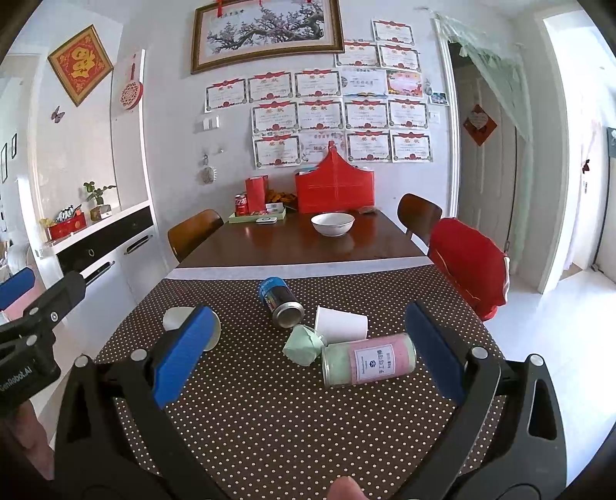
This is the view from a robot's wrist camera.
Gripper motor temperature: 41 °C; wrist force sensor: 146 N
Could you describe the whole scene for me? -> A dining table stands in a bright room, its near part covered by a dark cloth with white dots where cups, a can, a crumpled piece and a pink-and-green canister lie. Behind it are chairs, a white bowl and a wall hung with certificates and a framed picture of a blossoming tree. Black gripper fingers with blue pads reach in from the edges.
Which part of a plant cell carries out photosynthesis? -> The chloroplast
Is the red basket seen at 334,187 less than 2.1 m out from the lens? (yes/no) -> Yes
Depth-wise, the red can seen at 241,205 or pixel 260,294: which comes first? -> Out of the red can seen at 241,205 and pixel 260,294, closest to the camera is pixel 260,294.
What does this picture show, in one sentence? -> It shows a gripper's view of a home dining table with several containers lying on a polka-dot cloth, in front of a wall of certificates.
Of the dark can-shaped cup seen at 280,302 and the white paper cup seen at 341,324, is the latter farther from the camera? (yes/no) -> No
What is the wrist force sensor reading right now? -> The wrist force sensor reads 146 N.
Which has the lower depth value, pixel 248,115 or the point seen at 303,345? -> Between pixel 248,115 and the point seen at 303,345, the one more in the foreground is the point seen at 303,345.
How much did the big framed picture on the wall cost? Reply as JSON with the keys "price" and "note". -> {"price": null, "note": "The photo can't show what the picture cost, so I can't tell."}
